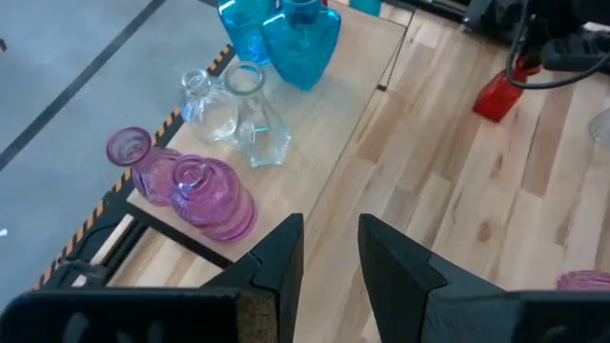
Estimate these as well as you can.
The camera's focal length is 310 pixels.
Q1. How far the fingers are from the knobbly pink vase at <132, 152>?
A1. It's 21.5 cm.

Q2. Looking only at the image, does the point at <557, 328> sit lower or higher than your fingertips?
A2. The point at <557, 328> is lower in the image.

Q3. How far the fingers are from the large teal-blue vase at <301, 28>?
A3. It's 27.8 cm.

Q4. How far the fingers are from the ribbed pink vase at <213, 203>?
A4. It's 16.7 cm.

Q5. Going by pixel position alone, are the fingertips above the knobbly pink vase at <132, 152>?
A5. No.

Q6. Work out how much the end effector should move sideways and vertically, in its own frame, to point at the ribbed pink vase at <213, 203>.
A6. It's 8.7 cm to the left and 5.3 cm down.

